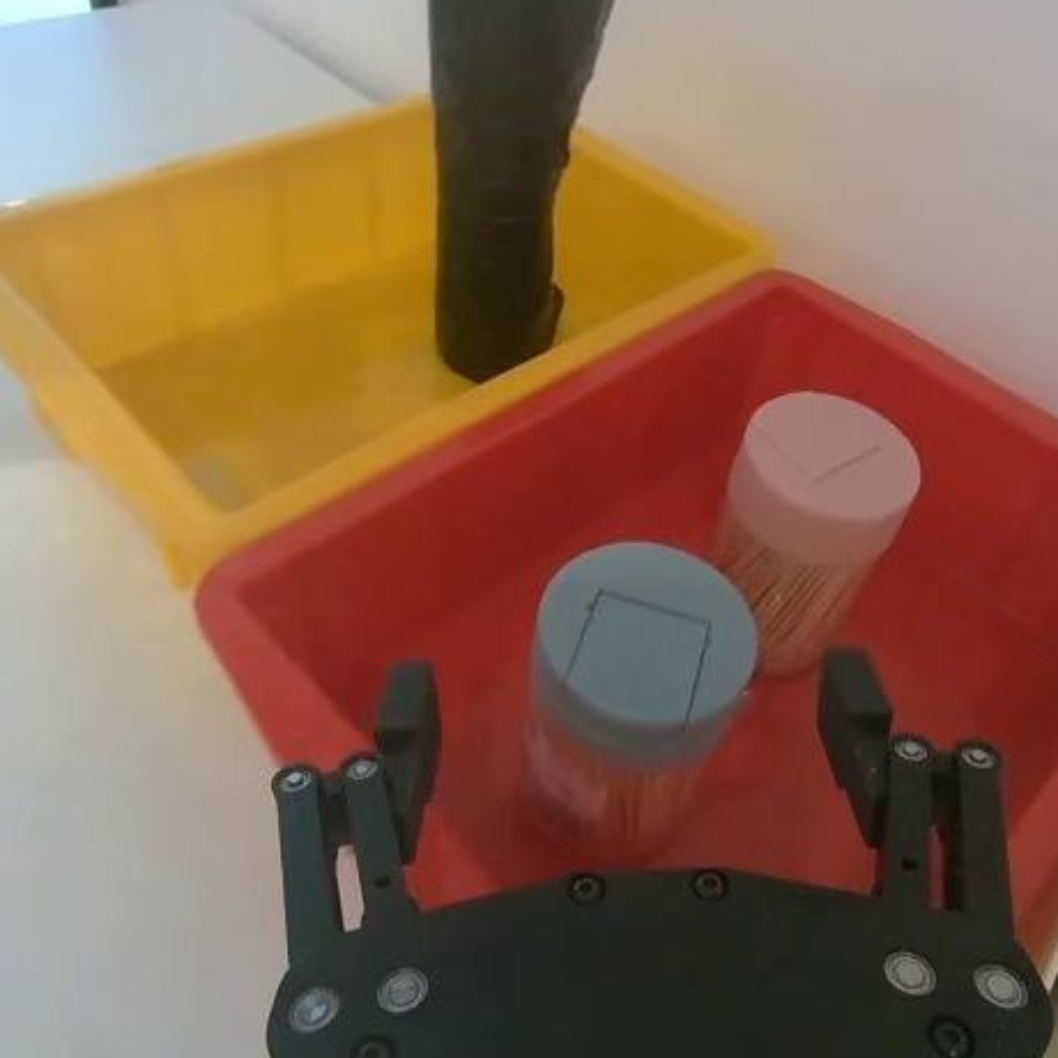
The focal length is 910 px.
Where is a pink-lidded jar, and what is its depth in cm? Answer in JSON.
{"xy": [817, 523], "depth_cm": 23.5}
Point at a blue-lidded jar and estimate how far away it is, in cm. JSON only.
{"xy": [640, 695], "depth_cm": 18.8}
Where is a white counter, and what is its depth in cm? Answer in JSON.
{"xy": [63, 721], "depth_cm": 25.8}
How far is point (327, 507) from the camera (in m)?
0.230
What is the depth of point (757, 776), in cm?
26.9
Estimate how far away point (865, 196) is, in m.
0.344
